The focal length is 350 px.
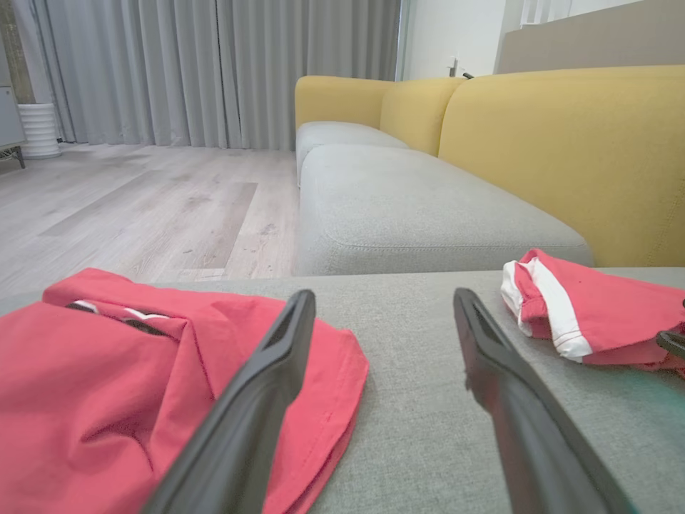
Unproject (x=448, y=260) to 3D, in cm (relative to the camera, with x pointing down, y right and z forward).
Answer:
(0.7, 18.3, 58.5)

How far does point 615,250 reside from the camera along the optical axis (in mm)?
647

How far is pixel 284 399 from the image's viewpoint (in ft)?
0.239

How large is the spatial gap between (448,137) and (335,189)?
0.873m

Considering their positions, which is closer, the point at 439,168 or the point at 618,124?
the point at 618,124

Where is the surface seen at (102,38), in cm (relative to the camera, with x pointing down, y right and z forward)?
(-173.4, -190.1, 296.2)

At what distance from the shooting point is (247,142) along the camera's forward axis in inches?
133.83

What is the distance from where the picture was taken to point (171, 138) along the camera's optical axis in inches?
130.09

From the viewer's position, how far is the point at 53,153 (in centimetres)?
257.9

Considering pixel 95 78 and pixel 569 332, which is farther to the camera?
pixel 95 78

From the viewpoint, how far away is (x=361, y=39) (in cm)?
316.3

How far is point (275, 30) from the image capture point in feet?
10.076

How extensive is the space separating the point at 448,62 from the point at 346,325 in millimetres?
2321

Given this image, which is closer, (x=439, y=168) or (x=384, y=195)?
(x=384, y=195)

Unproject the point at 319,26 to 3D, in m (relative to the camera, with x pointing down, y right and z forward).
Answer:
(-1.989, -0.193, 3.090)

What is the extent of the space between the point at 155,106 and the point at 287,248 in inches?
103.32

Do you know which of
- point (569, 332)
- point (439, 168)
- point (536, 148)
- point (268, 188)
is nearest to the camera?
point (569, 332)

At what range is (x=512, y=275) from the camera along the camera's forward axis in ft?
0.957

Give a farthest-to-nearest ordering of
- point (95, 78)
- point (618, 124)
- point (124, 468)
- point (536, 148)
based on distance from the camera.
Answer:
point (95, 78)
point (536, 148)
point (618, 124)
point (124, 468)

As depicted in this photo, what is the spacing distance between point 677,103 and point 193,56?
3419 millimetres

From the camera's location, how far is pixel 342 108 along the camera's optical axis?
267.0cm

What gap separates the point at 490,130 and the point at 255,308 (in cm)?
113.2

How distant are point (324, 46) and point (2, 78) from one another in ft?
7.487
